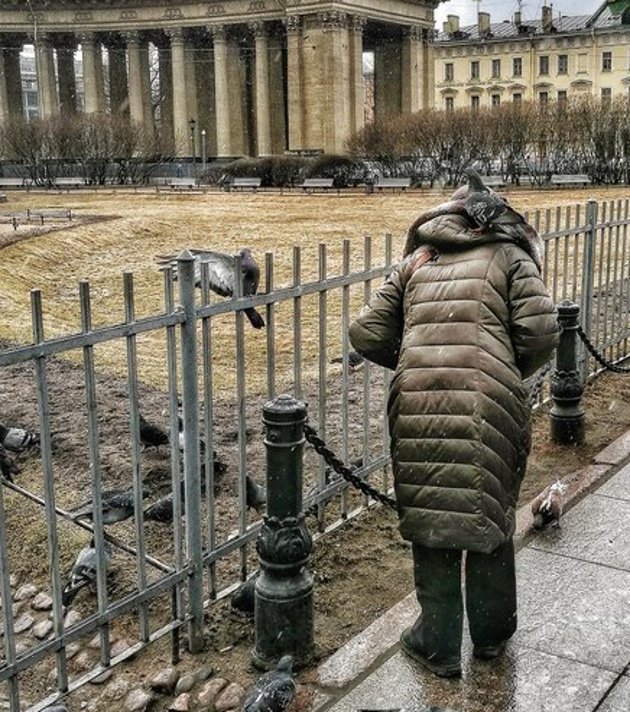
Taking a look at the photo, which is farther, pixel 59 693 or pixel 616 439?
pixel 616 439

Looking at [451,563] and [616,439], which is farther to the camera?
[616,439]

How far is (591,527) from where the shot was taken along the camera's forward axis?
240 inches

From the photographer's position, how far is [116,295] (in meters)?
17.1

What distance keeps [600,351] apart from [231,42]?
2614 inches

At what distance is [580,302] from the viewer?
1006 centimetres

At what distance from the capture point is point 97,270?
20.3 meters

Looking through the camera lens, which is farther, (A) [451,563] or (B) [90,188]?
(B) [90,188]

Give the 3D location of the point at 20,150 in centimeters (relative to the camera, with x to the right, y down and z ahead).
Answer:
(-1535, -1072, 5425)

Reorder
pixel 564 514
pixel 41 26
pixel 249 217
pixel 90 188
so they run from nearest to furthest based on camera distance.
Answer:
pixel 564 514
pixel 249 217
pixel 90 188
pixel 41 26

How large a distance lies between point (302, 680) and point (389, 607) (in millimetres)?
866

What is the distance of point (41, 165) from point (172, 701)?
51473mm

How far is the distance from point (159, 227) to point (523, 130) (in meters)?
26.8

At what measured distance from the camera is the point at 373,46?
262 ft

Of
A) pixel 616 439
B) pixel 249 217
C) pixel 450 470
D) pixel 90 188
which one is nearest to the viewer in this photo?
pixel 450 470

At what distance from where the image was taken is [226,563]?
589cm

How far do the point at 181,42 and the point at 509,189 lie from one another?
36664 mm

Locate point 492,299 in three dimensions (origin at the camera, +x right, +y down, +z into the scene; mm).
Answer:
(706, -225, 4107)

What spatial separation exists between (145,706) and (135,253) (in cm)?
1870

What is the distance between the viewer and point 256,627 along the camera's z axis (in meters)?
4.66

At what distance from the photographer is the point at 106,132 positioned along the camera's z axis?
5331 cm

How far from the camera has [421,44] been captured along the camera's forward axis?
73.0 metres

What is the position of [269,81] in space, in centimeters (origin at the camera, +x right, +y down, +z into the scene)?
(-318, -1921, 7229)
